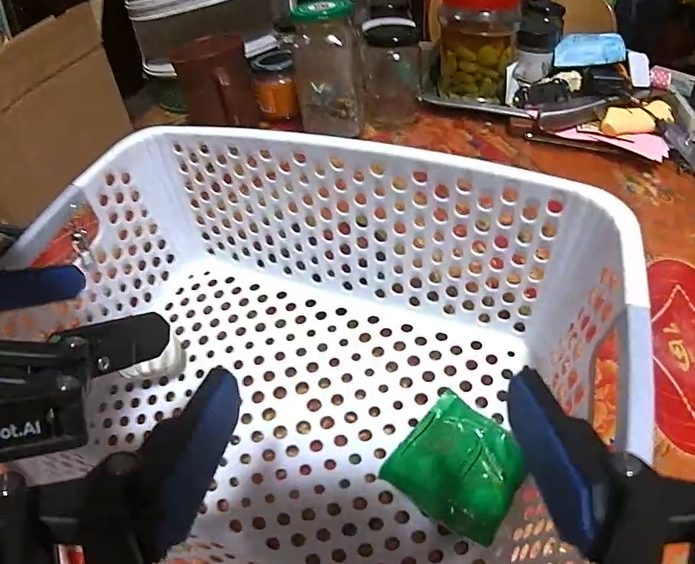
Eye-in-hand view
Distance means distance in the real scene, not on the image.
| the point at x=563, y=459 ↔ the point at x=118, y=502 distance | 91 millimetres. |
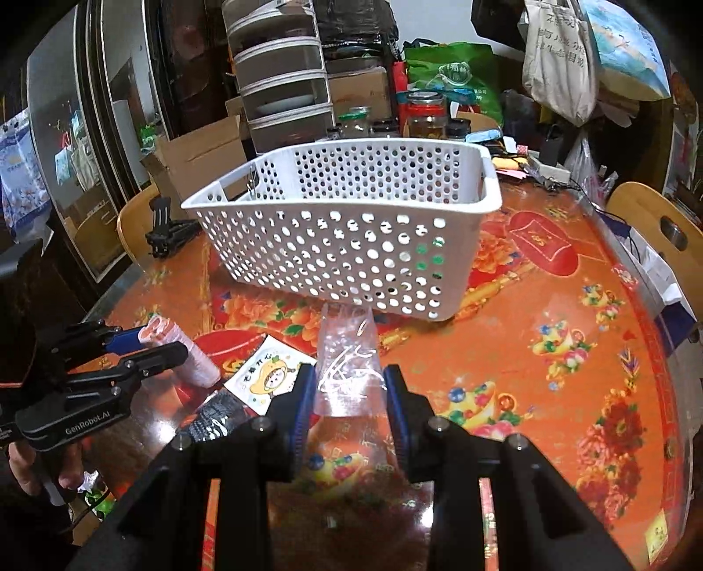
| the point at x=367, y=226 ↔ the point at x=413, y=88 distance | 994 millimetres. |
